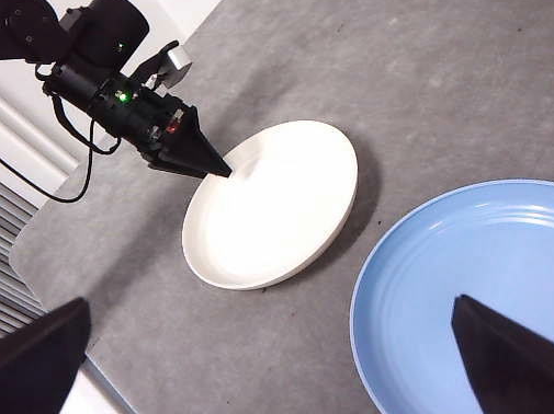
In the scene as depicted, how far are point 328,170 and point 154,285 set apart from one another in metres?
0.23

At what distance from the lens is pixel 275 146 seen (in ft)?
1.79

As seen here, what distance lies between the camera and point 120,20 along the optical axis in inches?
17.58

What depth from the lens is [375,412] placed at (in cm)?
34.7

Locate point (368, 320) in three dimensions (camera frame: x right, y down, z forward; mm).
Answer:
(67, 84, 369)

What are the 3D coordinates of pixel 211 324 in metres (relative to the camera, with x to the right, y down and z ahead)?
(-0.062, 0.110, 0.466)

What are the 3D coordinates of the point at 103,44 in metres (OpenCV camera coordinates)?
(-0.156, -0.147, 0.442)

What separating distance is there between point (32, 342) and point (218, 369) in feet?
1.16

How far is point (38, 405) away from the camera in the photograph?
101 mm

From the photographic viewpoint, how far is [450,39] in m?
0.52

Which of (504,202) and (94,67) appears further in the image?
(94,67)

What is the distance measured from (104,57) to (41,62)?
5.3cm

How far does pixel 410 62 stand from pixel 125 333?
0.42 m

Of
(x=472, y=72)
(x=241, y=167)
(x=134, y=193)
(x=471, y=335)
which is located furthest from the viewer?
(x=134, y=193)

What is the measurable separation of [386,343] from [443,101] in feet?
0.82

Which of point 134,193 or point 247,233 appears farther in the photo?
point 134,193

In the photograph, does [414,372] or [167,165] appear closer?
[414,372]

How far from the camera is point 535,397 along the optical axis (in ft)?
0.30

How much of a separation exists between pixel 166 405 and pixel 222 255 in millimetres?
143

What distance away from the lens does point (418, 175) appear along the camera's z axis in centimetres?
44.2

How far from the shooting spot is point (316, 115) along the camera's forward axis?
22.39 inches

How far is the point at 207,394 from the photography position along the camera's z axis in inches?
16.66

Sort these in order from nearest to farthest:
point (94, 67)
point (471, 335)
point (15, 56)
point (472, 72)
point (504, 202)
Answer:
point (471, 335)
point (504, 202)
point (15, 56)
point (94, 67)
point (472, 72)
